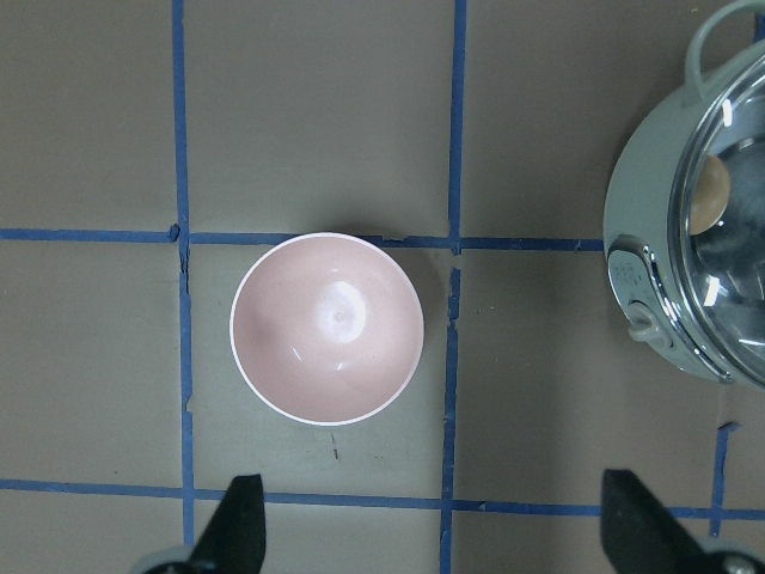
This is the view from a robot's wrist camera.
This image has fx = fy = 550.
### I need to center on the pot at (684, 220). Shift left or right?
right

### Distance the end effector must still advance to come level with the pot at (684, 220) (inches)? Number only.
7.7

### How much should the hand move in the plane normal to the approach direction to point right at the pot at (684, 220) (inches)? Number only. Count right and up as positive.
[6.9, 3.2]

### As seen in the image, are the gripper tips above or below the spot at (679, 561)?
above

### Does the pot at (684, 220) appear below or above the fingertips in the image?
above

